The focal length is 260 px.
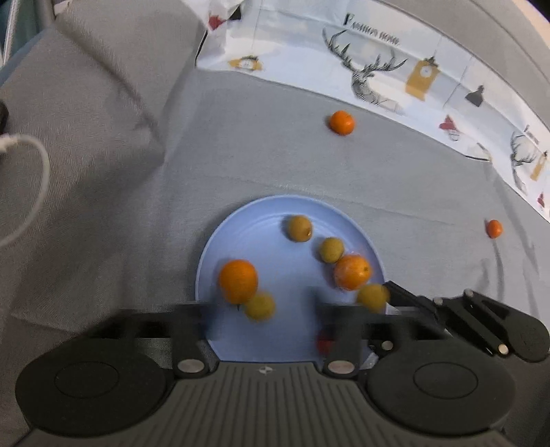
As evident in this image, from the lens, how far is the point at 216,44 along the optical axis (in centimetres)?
33.4

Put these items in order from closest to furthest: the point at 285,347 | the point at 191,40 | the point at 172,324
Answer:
the point at 172,324 → the point at 285,347 → the point at 191,40

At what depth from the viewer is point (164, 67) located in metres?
0.20

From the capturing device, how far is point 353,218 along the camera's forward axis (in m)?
0.30

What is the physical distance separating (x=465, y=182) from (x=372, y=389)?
0.53m

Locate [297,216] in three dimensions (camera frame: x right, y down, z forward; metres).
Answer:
(0.030, -0.013, 0.260)

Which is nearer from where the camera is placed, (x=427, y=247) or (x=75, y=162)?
(x=75, y=162)

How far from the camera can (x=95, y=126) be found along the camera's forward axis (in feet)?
0.46

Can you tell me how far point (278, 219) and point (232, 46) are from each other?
36.8 centimetres

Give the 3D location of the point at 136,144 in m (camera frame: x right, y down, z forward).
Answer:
(-0.113, -0.073, 0.190)

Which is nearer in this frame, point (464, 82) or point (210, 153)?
point (210, 153)

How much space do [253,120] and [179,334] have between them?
1.031ft

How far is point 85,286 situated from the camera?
5.89 inches

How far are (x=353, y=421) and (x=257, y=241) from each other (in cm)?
21.9

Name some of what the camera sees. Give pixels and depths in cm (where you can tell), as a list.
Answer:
- white cable [43, 192]
- grey cloth [261, 151]: 31.2 cm

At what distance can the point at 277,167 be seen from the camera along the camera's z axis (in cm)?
30.8

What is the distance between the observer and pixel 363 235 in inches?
10.41

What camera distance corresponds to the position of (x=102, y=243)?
0.574 feet
